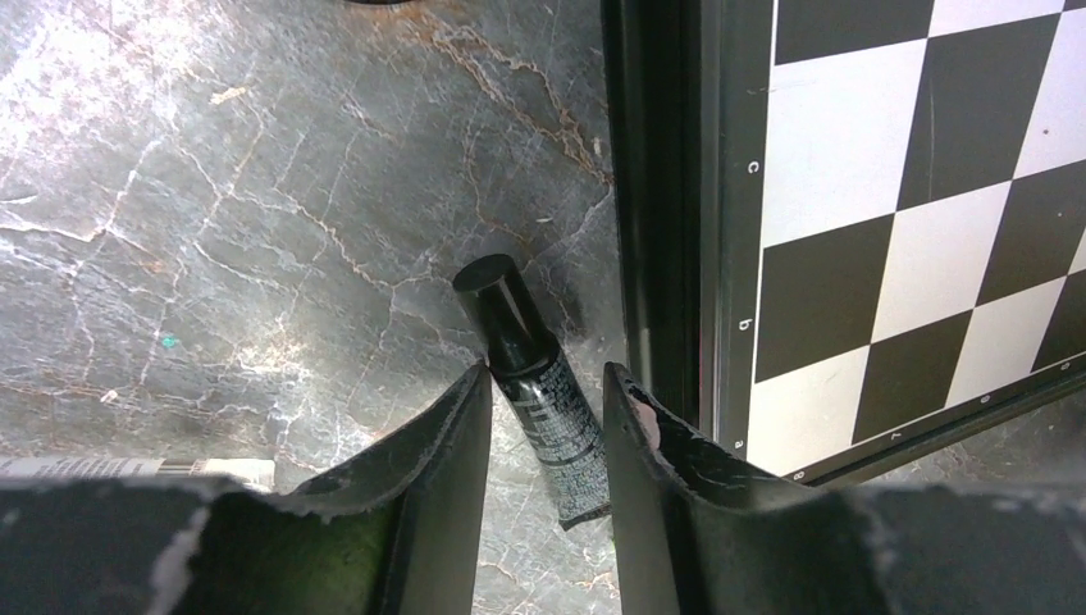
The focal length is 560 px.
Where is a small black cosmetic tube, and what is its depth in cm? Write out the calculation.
Position in the image: (538, 410)
Endpoints: (508, 402), (572, 373)
Span in pixels = √((572 - 508)² + (402 - 373)²) = 70 px
Physical span ≈ 1.8 cm
Distance = focal length · physical span / span in pixels = 560 · 1.8 / 70 = 14.4 cm
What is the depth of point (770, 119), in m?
0.10
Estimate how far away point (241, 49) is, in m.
0.10
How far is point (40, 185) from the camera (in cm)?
10.2
